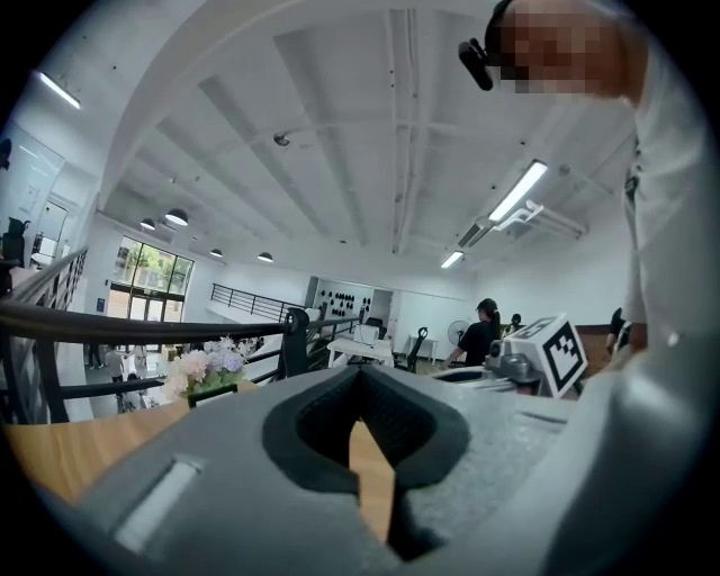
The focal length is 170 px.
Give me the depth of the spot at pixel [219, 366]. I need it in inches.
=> I'd estimate 13.7 inches.
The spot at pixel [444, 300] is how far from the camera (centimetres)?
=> Maybe 561.3 centimetres.
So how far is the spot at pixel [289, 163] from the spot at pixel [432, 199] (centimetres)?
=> roughly 289.8 centimetres
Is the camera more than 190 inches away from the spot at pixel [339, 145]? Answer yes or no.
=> No
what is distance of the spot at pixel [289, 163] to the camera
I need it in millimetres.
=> Maybe 2772 millimetres.
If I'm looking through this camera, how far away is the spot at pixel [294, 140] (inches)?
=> Estimated at 84.3 inches.
